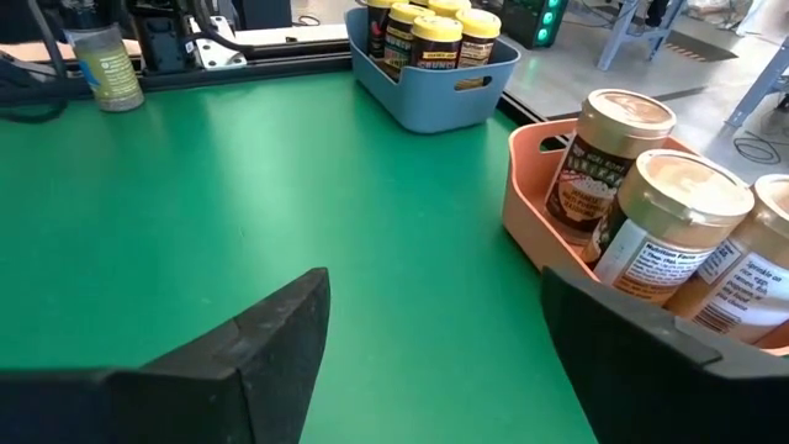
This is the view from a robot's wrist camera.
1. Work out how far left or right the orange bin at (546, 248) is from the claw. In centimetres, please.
10.0 centimetres to the right or so.
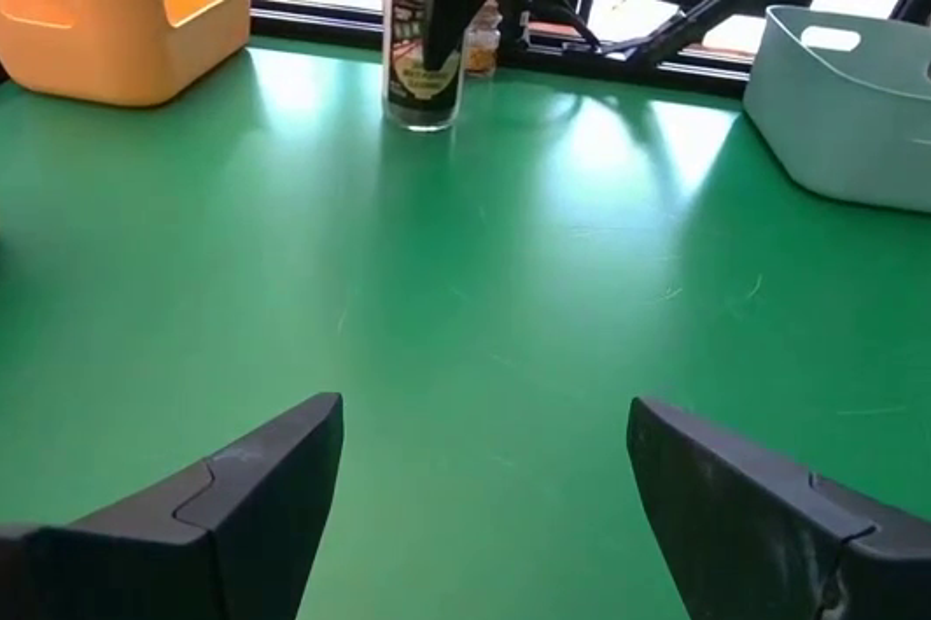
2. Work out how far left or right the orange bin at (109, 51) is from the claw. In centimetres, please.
22.4 centimetres to the left or so.
